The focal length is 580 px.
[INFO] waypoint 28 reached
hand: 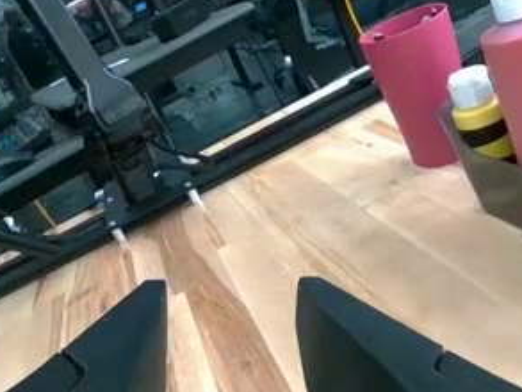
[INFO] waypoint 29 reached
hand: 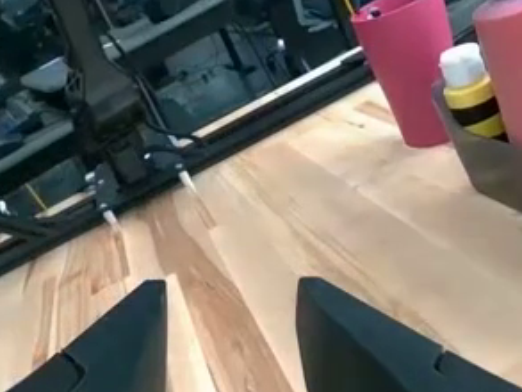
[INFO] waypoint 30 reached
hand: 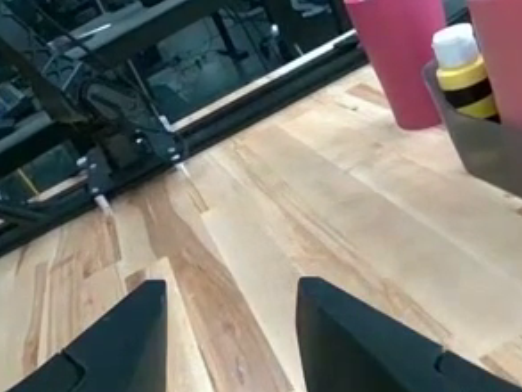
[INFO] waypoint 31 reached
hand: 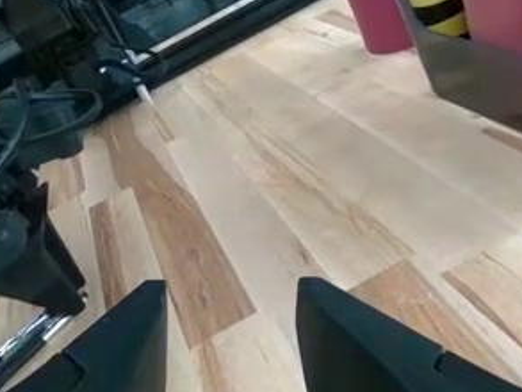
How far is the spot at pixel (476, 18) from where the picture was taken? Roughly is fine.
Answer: Around 362 mm
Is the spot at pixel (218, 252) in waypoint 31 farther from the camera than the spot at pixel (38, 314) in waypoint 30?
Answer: No
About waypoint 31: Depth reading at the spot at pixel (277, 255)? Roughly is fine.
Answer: Around 361 mm
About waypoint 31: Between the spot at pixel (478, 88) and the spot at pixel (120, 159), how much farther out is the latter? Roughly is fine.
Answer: Around 195 mm
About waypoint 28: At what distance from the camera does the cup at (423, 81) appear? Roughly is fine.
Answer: Around 516 mm
